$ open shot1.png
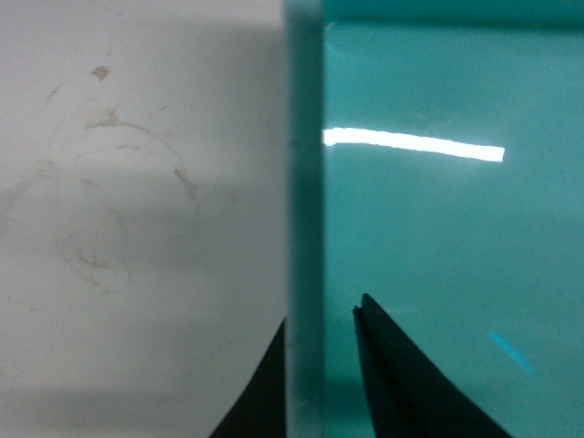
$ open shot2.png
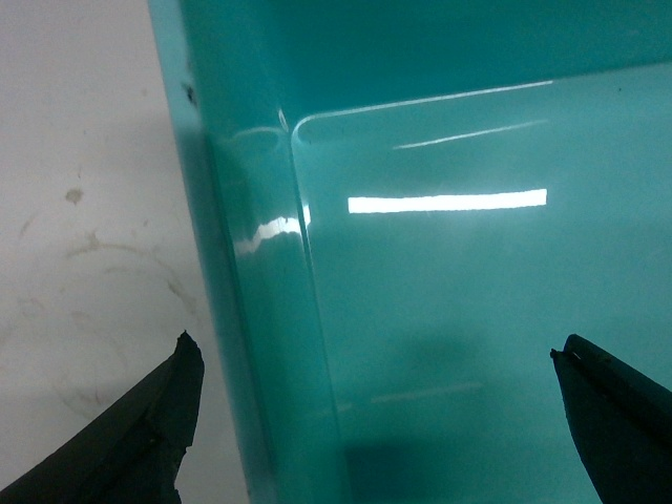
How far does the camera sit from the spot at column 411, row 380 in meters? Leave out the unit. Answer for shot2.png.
0.157
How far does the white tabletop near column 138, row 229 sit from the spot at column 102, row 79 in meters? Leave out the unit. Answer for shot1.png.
0.059
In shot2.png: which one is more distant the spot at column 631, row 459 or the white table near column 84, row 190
white table near column 84, row 190
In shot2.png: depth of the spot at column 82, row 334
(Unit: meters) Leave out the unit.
0.151
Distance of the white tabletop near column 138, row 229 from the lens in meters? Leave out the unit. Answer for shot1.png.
0.144
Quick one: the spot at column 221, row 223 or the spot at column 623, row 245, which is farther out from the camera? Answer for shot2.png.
spot at column 623, row 245
